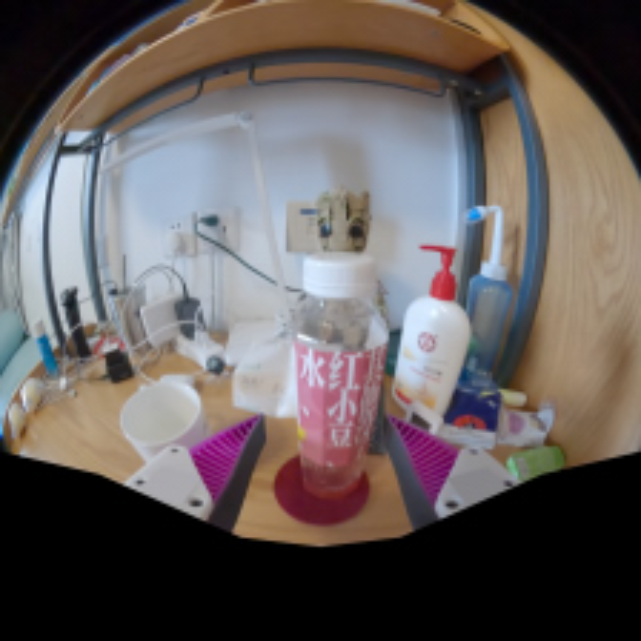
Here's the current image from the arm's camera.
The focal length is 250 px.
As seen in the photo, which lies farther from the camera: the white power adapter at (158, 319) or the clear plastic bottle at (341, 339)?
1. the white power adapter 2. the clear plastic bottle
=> 1.
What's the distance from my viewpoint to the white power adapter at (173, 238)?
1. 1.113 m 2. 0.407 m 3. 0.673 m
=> 2.
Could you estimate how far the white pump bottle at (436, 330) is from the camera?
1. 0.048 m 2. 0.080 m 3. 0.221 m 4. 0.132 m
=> 3.
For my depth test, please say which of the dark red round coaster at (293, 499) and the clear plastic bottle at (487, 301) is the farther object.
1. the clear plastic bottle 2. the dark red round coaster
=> 1.
